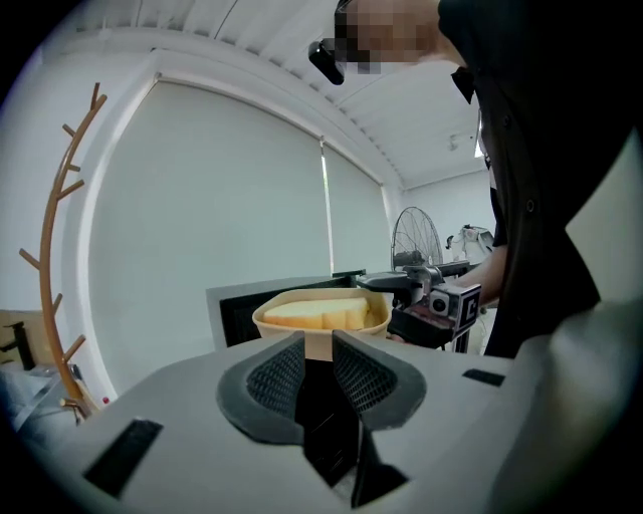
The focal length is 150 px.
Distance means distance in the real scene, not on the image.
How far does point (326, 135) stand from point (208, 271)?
1.732 metres

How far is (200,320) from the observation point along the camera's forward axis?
2.137ft

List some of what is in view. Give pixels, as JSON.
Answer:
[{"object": "container", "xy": [318, 346]}, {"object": "fan", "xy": [414, 239]}]

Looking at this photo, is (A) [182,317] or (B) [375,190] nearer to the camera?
(A) [182,317]

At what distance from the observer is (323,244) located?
4.504ft

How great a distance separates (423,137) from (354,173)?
1341mm

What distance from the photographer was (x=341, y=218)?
1597 millimetres

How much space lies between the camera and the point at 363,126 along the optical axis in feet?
5.331

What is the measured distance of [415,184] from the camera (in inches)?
112.13

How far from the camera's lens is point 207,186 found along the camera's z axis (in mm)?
717

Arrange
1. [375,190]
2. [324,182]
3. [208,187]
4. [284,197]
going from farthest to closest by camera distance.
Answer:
1. [375,190]
2. [324,182]
3. [284,197]
4. [208,187]

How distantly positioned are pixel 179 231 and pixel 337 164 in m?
1.710

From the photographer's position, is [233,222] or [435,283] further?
[233,222]

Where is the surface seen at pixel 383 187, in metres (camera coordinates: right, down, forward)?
(1.254, -1.344, 2.621)

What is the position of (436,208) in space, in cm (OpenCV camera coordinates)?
(247.7, -102.1, 260.6)

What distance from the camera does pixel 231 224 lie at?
0.820 metres

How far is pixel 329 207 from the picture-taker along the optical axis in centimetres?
147.3

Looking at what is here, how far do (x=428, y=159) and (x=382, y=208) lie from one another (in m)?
1.405
